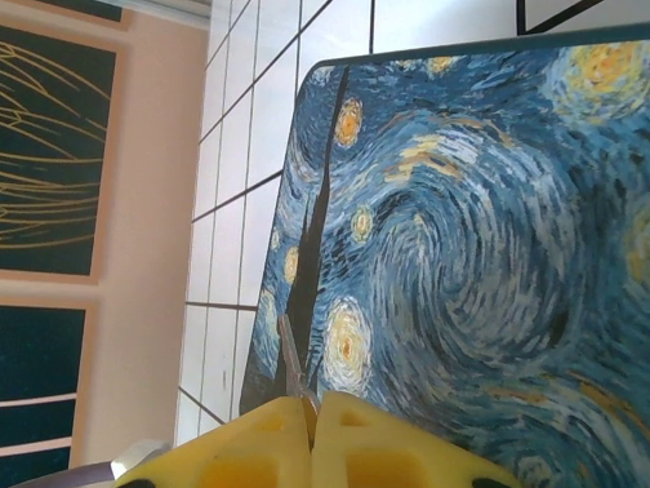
### Find which of the surface at (252,189) and the surface at (511,336) lies farther from the camera.
The surface at (252,189).

### Estimate, in the real 3D scene, the distance from the starry box seen at (507,245) to the surface at (392,31).
8.1 in.

### Which is closer to the camera if you compare the surface at (473,36) and the starry box seen at (507,245)?
The starry box seen at (507,245).

